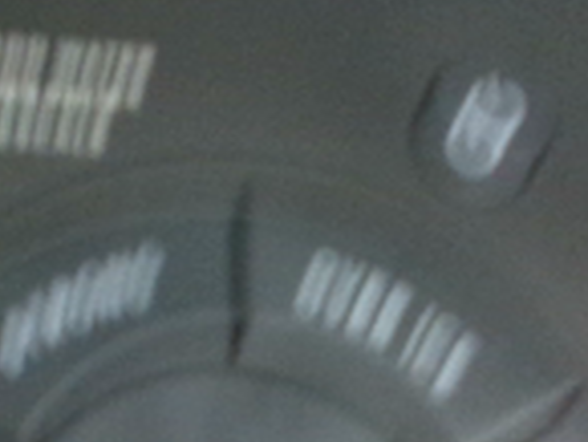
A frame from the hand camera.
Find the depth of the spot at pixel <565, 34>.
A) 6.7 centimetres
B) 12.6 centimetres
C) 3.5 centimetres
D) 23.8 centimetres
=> B
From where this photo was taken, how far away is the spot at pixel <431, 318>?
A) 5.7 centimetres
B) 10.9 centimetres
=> B
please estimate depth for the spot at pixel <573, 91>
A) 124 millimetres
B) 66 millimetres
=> A
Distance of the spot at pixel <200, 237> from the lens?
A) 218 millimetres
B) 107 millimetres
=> B
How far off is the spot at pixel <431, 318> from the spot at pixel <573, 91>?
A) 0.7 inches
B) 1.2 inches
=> B
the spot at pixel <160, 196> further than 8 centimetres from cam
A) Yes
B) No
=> A
